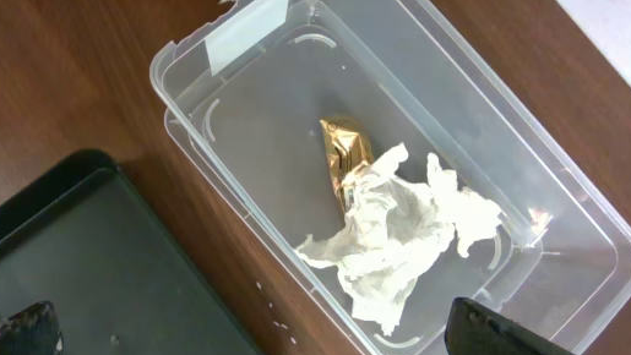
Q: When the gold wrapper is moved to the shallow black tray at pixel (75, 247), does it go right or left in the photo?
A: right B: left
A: B
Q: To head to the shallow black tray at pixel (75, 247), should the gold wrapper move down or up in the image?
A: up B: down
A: B
